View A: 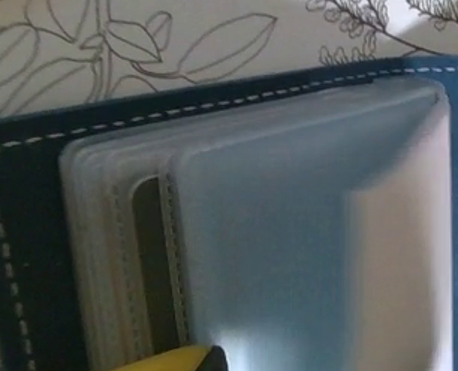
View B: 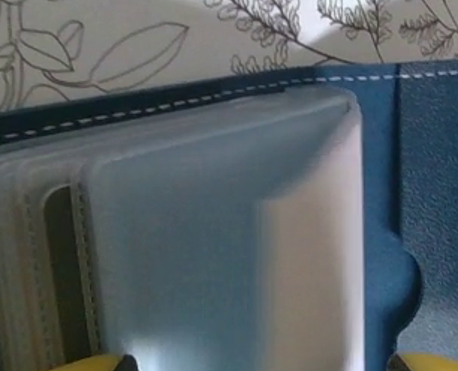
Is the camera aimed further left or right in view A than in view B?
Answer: Left
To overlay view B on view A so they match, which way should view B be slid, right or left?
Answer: Right
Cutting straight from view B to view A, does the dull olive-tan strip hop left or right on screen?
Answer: Right
